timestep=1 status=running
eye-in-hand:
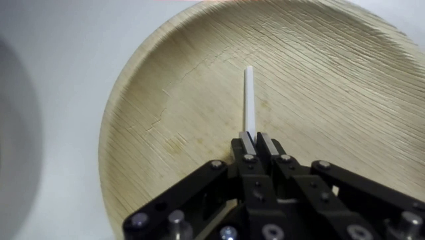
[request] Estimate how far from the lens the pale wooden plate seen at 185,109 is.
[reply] About 19.3cm
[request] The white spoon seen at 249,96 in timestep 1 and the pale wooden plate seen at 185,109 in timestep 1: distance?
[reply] About 5.1cm
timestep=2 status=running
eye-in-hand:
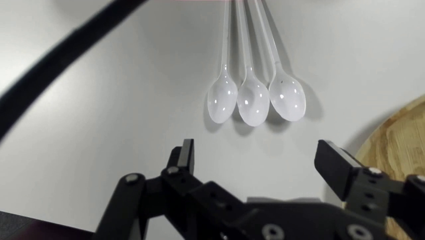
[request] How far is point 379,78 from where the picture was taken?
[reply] About 26.4cm
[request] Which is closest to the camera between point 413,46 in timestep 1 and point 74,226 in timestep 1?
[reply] Point 413,46 in timestep 1
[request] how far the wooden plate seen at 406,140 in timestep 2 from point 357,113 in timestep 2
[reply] About 5.3cm
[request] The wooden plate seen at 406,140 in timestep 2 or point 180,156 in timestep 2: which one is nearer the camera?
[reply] Point 180,156 in timestep 2
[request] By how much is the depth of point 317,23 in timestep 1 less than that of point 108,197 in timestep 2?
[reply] 17.4cm
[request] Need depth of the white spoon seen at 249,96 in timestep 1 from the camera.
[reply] About 18.8cm
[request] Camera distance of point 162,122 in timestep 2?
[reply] About 31.7cm
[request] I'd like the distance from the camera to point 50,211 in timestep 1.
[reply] About 21.7cm
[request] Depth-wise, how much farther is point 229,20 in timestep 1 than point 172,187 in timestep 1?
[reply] About 7.4cm
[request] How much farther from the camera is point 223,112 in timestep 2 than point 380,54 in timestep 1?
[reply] 12.5cm
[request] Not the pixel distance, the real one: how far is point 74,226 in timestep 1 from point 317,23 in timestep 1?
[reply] About 25.7cm
